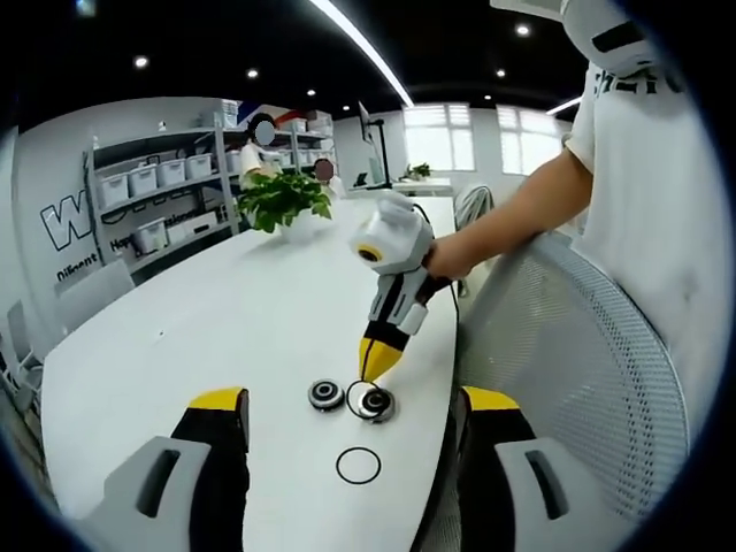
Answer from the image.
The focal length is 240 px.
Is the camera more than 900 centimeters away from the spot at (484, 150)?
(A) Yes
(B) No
B
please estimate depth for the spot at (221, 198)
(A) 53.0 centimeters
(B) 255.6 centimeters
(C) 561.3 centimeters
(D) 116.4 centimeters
B
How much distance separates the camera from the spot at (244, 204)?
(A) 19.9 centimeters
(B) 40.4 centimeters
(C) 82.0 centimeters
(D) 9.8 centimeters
C
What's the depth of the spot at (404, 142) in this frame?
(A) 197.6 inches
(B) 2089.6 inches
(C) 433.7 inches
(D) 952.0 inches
A
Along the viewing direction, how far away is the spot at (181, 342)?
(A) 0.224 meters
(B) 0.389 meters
B
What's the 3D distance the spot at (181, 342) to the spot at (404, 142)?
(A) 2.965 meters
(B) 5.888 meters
B
